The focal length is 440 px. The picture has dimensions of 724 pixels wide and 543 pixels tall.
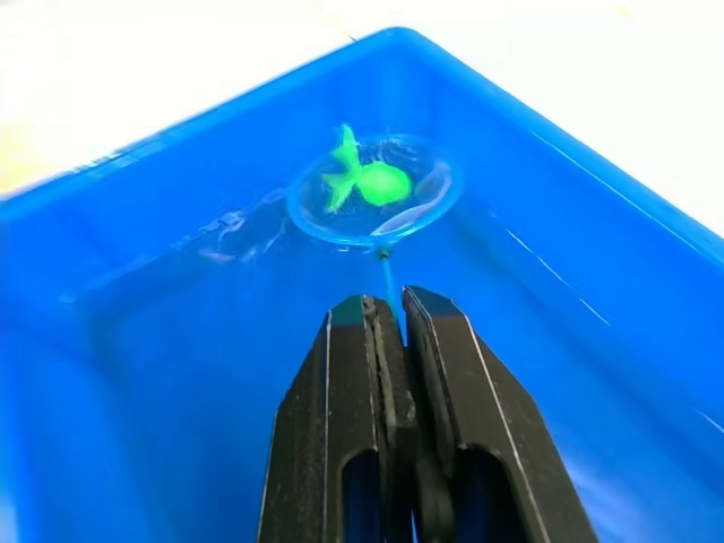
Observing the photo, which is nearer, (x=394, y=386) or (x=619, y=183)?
(x=394, y=386)

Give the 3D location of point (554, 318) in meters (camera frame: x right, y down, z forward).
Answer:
(0.075, 0.020, 0.172)

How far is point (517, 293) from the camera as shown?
0.589 ft

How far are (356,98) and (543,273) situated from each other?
0.371 ft

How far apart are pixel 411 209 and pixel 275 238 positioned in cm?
6.8

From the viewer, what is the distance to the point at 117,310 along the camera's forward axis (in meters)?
0.196

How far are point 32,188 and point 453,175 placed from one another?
164 millimetres

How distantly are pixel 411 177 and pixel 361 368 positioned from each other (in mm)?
140

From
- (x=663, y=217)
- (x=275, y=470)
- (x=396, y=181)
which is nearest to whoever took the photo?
(x=275, y=470)

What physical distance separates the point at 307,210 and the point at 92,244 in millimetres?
91

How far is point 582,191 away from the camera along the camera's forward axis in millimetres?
151

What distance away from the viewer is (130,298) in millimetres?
199

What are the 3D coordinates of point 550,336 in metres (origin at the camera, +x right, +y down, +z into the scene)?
(0.071, 0.026, 0.168)

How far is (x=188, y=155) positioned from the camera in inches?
7.24

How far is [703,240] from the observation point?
0.415 ft

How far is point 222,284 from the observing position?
7.92 inches

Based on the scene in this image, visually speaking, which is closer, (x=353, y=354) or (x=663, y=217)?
(x=353, y=354)

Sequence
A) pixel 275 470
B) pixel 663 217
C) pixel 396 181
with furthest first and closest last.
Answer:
pixel 396 181 → pixel 663 217 → pixel 275 470

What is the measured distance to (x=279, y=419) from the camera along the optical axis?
6.3 centimetres

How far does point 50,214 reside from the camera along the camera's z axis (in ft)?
0.546

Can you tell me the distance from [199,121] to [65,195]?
2.29 inches

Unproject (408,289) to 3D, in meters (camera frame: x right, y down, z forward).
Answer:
(0.009, 0.004, 0.086)
